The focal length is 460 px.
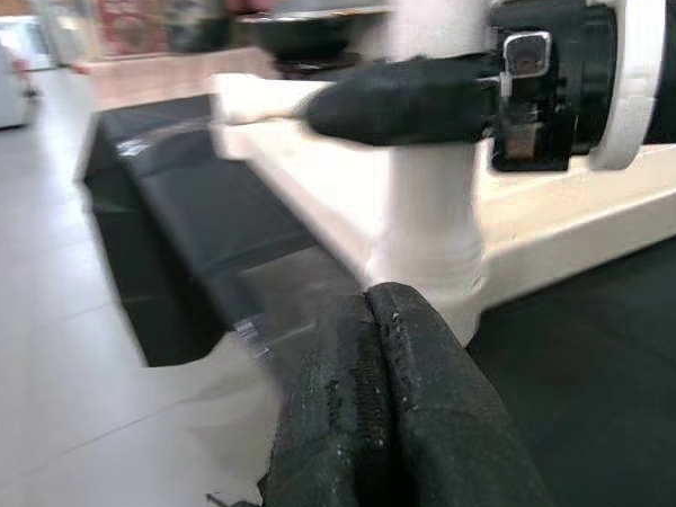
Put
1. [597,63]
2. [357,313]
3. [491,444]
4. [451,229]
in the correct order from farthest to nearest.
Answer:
1. [451,229]
2. [597,63]
3. [357,313]
4. [491,444]

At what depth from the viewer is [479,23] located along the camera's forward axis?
0.142m

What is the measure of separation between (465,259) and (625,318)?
0.295 feet

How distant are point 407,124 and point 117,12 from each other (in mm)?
807

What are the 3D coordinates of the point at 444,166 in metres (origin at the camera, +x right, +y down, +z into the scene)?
(0.036, -0.029, 0.157)

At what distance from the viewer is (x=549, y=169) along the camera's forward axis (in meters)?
0.153

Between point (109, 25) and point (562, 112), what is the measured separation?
0.833 m

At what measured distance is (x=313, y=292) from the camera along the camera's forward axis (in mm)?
228

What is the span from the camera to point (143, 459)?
850 millimetres

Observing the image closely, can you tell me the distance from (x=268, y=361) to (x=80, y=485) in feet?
2.778

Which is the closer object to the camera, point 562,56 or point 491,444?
point 491,444

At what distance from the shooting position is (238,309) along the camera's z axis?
22.4cm

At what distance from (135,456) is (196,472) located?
0.424 ft

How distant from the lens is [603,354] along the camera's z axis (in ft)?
0.632

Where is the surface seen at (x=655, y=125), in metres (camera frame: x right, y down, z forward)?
(0.092, -0.037, 0.133)

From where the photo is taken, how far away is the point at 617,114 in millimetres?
132

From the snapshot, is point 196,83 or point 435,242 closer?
point 435,242

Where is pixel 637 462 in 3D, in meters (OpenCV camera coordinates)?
(0.099, 0.069, 0.151)

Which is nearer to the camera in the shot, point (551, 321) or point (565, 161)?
point (565, 161)

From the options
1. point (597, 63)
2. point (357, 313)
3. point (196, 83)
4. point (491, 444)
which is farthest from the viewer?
point (196, 83)

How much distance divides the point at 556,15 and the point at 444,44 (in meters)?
0.033

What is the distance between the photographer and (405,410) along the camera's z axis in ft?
0.201

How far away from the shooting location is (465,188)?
16.8 cm
